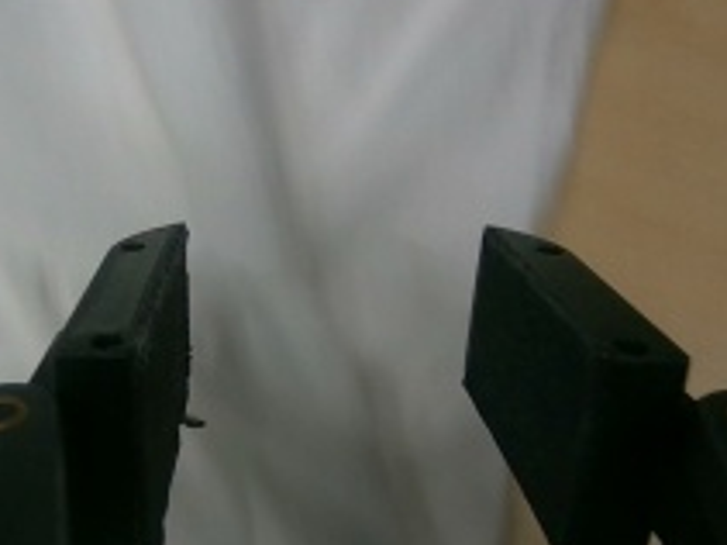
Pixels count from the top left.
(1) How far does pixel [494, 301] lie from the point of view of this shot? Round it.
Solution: Estimated at 10cm.
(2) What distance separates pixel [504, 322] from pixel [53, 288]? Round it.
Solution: That's roughly 12cm.
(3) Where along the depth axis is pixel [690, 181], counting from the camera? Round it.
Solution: Depth: 17cm.
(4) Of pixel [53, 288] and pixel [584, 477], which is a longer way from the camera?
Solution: Pixel [53, 288].
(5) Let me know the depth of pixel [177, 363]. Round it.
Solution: That's 9cm.
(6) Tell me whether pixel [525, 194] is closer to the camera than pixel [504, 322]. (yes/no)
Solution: no
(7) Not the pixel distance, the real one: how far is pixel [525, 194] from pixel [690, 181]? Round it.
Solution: Estimated: 4cm.
